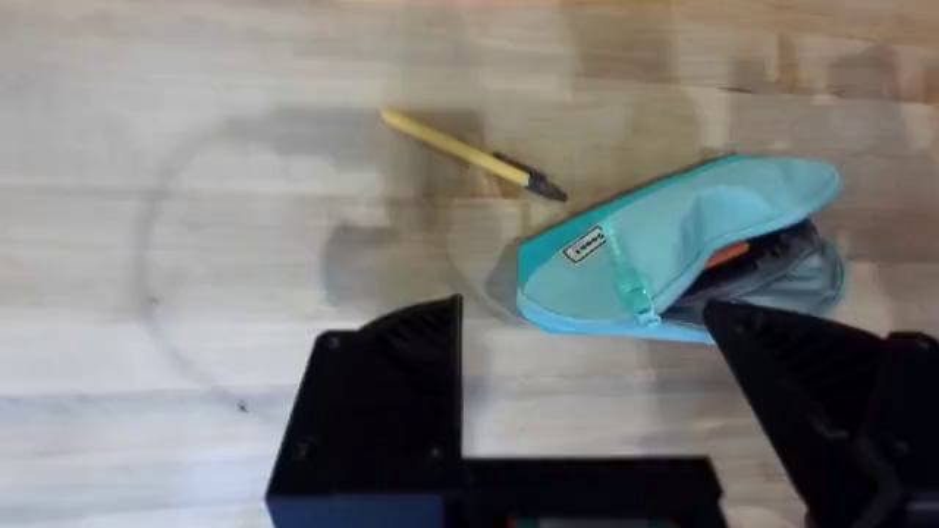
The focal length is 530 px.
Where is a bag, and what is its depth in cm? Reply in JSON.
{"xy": [618, 279], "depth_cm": 33.7}
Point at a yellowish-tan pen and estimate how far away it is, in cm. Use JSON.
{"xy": [496, 163], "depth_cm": 38.2}
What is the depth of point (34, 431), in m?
0.349
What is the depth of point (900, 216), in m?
0.473
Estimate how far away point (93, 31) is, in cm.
32.7
